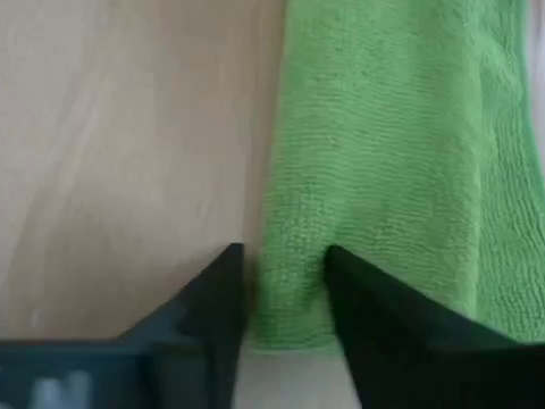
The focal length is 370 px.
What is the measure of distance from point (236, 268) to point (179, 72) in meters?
0.061

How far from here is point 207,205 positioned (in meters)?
0.106

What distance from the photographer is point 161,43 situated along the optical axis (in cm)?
10.6

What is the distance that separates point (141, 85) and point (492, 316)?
12.8 centimetres

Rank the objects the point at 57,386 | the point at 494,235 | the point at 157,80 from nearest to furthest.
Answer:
the point at 57,386, the point at 157,80, the point at 494,235

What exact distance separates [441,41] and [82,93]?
0.116m

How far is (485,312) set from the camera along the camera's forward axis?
121 mm

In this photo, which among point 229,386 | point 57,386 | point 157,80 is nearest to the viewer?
point 57,386

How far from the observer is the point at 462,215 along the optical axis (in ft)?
0.389

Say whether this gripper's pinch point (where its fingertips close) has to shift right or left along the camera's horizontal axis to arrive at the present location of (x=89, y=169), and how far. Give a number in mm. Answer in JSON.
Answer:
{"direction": "left", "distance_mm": 50}

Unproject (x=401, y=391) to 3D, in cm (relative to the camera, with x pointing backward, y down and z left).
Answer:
(-6.4, 3.2, -2.2)

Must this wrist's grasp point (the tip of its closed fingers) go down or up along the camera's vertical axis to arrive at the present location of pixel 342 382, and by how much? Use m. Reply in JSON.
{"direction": "down", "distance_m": 0.035}

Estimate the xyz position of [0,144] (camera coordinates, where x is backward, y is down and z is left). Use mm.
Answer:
(-84, -14, 66)

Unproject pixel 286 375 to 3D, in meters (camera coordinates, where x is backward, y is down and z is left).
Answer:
(-0.105, 0.049, -0.004)

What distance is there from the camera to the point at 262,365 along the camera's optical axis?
0.102 metres

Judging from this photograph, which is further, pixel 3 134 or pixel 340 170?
pixel 340 170

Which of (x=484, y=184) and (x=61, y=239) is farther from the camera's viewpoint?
(x=484, y=184)

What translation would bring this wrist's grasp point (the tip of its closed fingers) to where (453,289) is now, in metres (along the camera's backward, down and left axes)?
(-0.004, 0.007, -0.052)

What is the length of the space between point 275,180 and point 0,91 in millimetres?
74

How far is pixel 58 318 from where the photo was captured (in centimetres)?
8.5

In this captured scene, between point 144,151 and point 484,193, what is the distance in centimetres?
11.1

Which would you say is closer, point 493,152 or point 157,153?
point 157,153

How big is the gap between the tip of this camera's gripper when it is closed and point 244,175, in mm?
29

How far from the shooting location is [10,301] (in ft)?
0.265

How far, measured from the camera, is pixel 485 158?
13.1cm

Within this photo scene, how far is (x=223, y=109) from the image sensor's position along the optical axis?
0.112 metres
